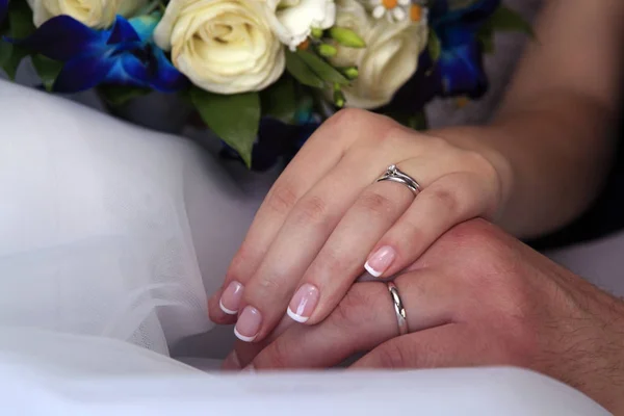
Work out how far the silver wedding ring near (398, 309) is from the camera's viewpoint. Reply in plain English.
The distance from the camera to the silver wedding ring near (398, 309) is 14.3 in.
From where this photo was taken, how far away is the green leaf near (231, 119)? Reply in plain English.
From the lens, the green leaf near (231, 119) is about 16.5 in away.
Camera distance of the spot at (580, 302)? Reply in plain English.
From where the picture was taken, the spot at (580, 302) is about 15.0 in away.
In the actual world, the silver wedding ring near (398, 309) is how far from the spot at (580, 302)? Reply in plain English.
The silver wedding ring near (398, 309) and the spot at (580, 302) sit about 2.8 in from each other.
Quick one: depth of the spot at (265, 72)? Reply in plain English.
The distance from the camera to the spot at (265, 72) is 16.4 in.
